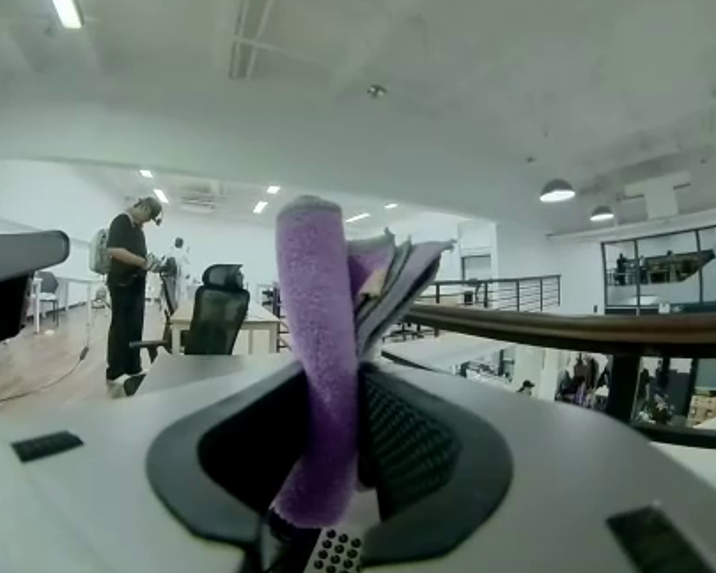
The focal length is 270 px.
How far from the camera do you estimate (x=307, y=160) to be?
2992 mm

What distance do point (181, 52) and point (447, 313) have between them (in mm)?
3485

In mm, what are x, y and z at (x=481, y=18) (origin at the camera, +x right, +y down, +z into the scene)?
(1287, -2465, 1671)

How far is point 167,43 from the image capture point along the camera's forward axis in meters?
1.637

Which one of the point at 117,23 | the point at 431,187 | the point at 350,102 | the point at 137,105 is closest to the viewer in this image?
the point at 117,23

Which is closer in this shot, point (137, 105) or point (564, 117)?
point (137, 105)

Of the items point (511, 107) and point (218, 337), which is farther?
point (511, 107)

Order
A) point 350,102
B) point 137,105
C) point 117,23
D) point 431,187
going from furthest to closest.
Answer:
point 431,187 → point 350,102 → point 137,105 → point 117,23

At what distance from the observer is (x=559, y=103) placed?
271.8 cm

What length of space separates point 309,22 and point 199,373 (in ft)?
9.681

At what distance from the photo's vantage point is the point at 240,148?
257.0cm

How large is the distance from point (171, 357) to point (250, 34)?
9.324 ft

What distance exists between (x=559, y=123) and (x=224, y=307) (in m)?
4.983

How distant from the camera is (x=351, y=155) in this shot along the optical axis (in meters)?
3.223

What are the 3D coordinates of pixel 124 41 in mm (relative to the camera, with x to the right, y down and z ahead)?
(-2448, -2437, 1426)

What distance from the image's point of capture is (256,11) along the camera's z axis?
58.63 inches

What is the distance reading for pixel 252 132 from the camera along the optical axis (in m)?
2.589

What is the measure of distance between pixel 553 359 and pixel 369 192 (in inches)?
259.81

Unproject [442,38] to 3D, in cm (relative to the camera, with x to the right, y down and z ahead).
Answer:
(95.0, -247.3, 197.2)

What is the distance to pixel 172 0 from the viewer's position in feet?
3.843

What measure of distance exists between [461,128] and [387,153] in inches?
57.01

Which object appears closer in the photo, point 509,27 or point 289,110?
point 509,27

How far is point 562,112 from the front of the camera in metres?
2.874
